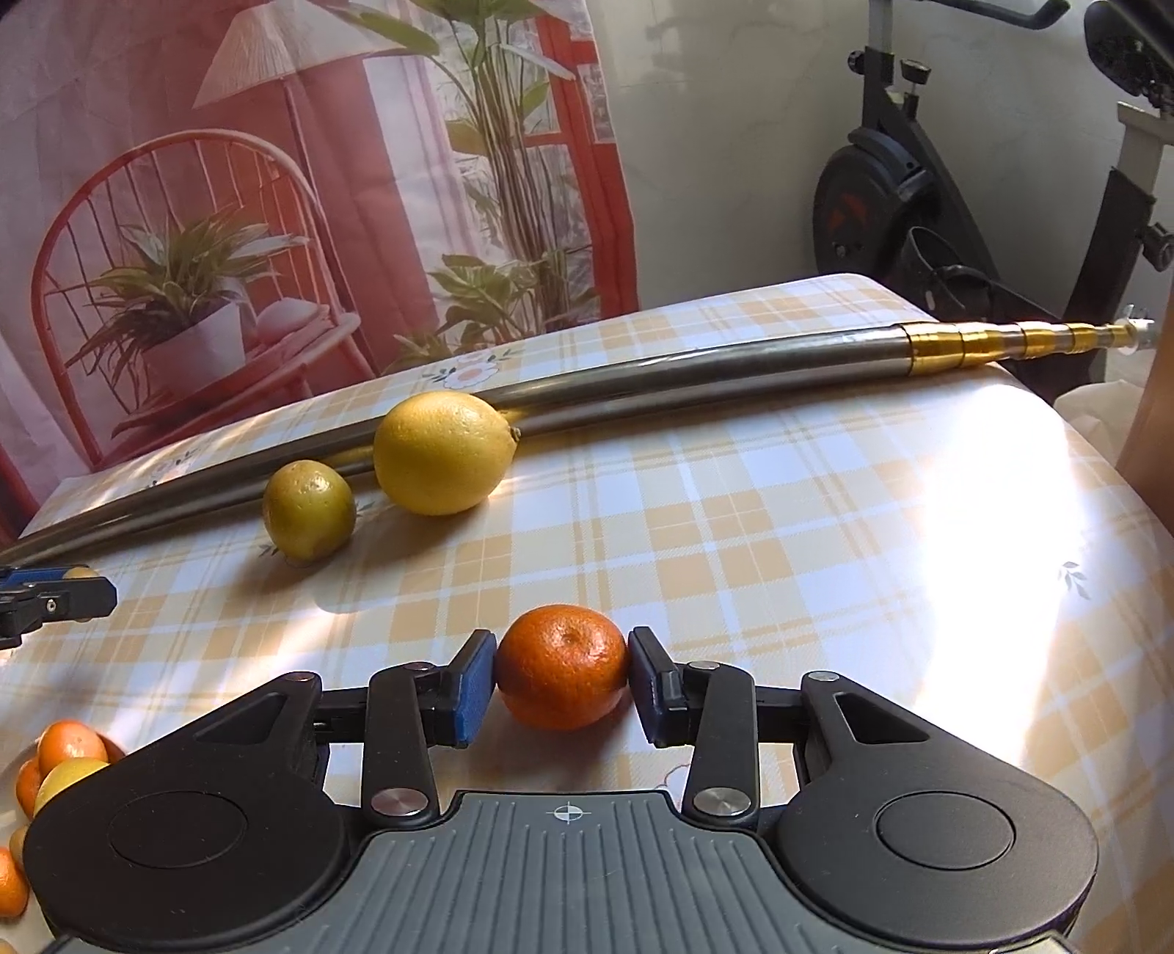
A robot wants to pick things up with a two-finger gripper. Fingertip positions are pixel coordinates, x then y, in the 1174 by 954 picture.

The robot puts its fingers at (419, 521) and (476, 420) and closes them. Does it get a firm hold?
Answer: Yes

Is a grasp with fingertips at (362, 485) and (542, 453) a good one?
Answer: Yes

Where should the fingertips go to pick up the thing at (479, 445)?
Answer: [[363, 484], [547, 435]]

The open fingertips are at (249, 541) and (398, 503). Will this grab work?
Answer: No

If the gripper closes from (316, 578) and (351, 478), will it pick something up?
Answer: Yes

